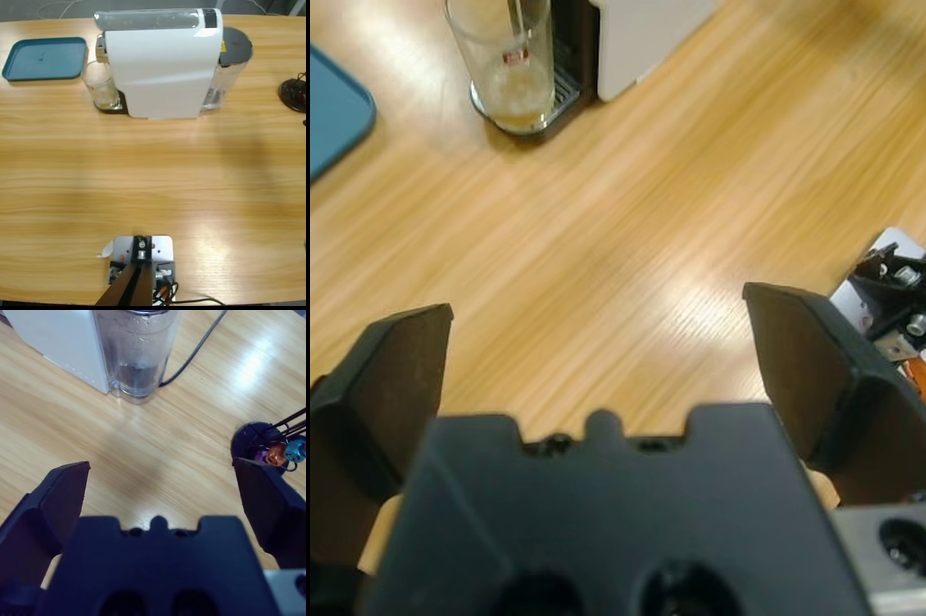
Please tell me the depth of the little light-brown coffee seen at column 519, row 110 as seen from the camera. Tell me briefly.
Estimated at 12.7 in.

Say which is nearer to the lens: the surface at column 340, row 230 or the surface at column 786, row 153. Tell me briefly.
It's the surface at column 340, row 230.

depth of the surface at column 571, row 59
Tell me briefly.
The camera is 13.1 in from the surface at column 571, row 59.

